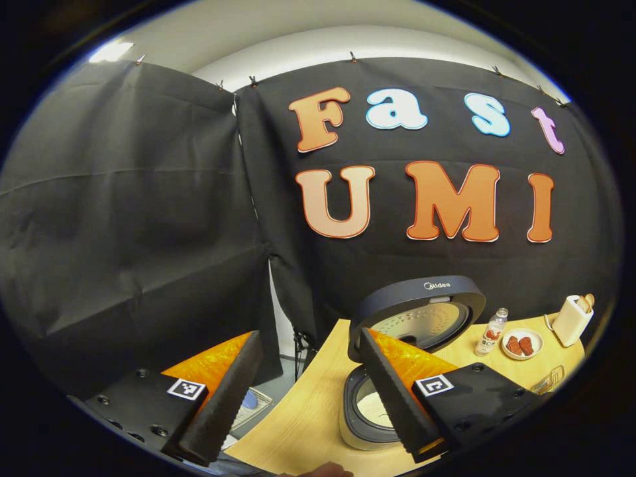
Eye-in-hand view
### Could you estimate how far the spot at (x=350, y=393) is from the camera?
27.9 centimeters

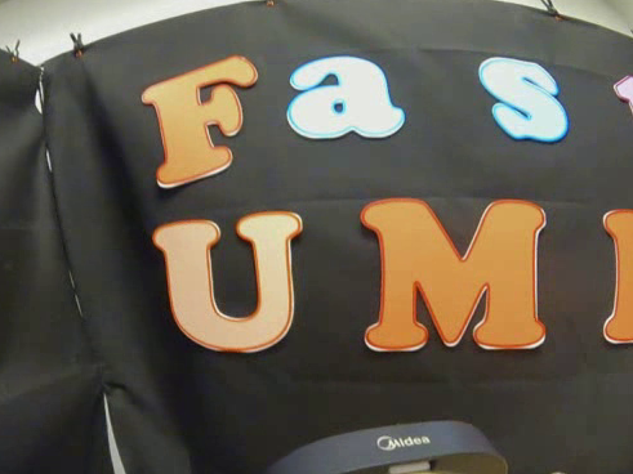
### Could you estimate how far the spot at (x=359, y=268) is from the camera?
77.7 centimeters

